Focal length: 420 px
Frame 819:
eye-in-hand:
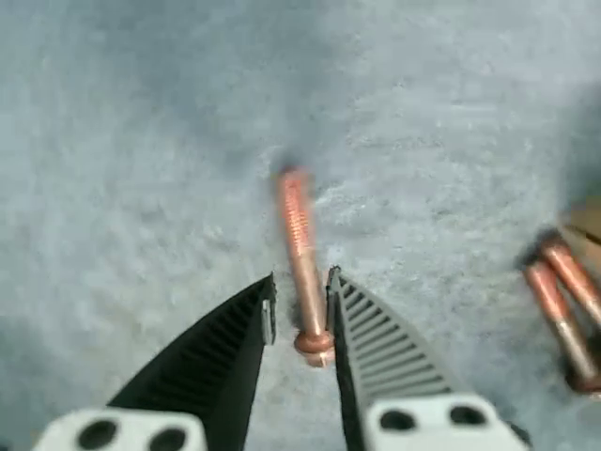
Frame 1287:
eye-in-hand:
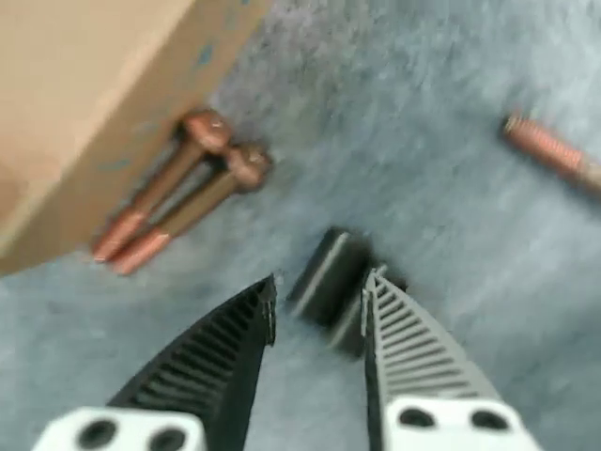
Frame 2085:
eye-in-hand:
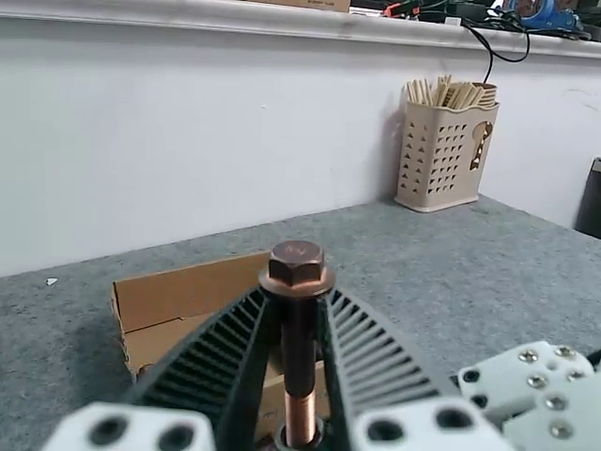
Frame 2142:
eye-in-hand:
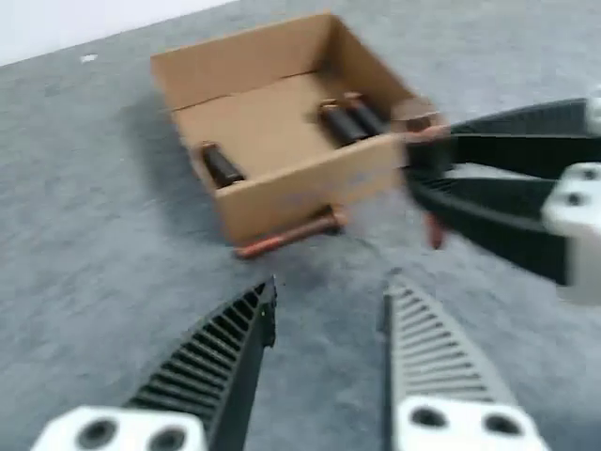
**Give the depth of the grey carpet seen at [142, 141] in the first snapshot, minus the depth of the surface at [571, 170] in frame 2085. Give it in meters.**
-0.922 m

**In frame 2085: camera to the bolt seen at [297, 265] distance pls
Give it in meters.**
0.117 m

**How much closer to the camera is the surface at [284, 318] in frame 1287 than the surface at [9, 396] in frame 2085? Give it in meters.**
0.120 m

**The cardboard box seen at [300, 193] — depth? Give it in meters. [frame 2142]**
0.262 m

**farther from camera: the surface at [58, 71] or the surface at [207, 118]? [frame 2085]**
The surface at [207, 118]

